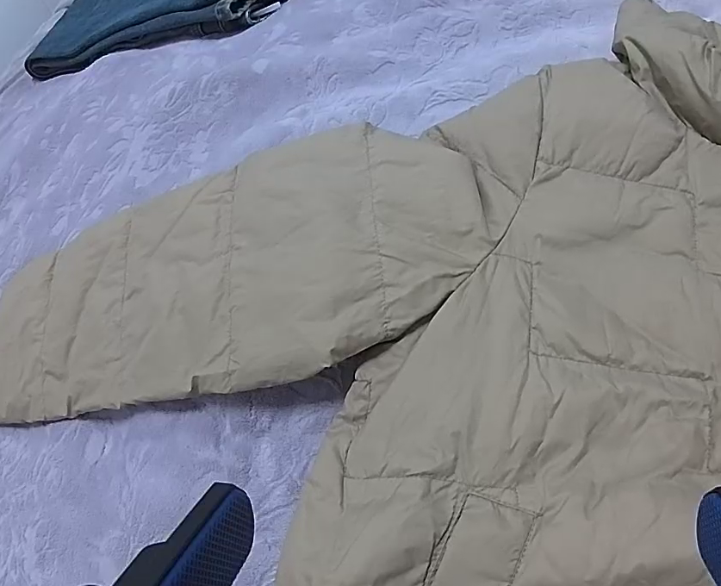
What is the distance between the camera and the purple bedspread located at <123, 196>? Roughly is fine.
The depth is 43 cm.
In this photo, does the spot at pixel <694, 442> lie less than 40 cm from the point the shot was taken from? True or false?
True
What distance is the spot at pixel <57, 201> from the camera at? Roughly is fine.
I'd estimate 47 cm.
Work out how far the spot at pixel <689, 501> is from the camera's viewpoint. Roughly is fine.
It's about 20 cm away.
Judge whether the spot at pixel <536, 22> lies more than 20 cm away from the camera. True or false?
True
